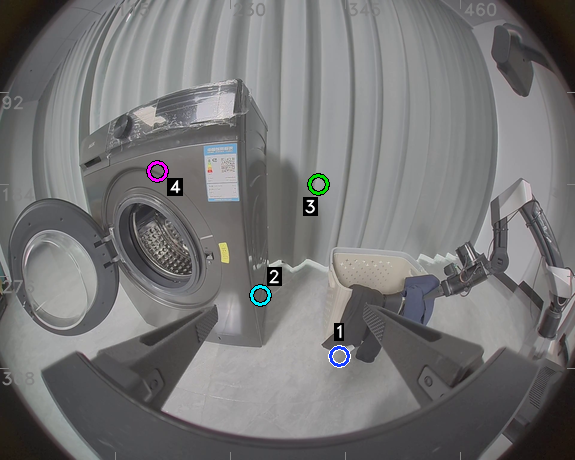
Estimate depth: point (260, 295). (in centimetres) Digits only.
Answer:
50.7
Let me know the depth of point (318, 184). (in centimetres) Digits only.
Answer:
90.3
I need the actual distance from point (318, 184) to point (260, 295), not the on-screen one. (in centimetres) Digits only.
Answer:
69.6
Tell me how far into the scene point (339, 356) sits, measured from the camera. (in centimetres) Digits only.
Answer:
50.7
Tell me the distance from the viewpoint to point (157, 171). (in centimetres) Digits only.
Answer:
26.5
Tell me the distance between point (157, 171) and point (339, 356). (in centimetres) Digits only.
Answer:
85.0
